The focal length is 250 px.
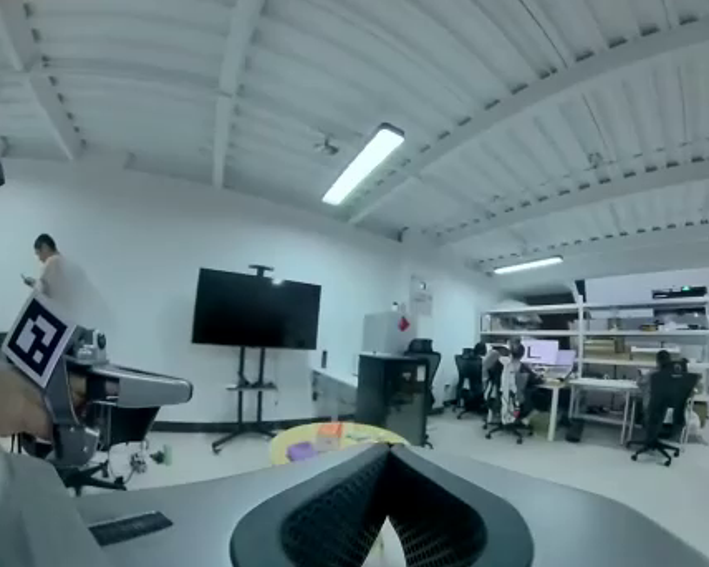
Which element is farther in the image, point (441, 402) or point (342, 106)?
point (441, 402)

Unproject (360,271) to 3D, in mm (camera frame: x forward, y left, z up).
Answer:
(5468, -120, 273)

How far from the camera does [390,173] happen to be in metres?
4.176

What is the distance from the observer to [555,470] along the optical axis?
236.5 cm

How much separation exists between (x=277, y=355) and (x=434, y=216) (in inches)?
173.02

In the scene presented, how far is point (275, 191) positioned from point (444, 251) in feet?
15.468

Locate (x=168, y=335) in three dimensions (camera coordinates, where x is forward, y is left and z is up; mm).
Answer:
(3401, 2924, -723)

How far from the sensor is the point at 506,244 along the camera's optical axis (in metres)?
6.200

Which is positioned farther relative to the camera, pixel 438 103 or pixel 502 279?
pixel 502 279

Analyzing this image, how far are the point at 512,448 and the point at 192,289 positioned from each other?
6076mm

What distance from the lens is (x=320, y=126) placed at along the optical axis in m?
3.205

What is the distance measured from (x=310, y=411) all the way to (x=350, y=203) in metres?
4.269

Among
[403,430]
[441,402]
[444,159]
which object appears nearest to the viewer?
[403,430]

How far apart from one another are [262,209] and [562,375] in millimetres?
7066

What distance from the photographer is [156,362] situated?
10.553ft

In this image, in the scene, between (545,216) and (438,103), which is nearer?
(438,103)

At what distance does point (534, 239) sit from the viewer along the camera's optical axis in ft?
18.306

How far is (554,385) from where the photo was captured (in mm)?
3714

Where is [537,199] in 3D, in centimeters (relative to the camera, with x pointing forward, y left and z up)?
(402.1, -340.7, 170.0)

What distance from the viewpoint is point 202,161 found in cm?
386.6

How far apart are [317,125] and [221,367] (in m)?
3.859

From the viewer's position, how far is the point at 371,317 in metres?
5.066

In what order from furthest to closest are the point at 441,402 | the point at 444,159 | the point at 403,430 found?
the point at 441,402
the point at 444,159
the point at 403,430
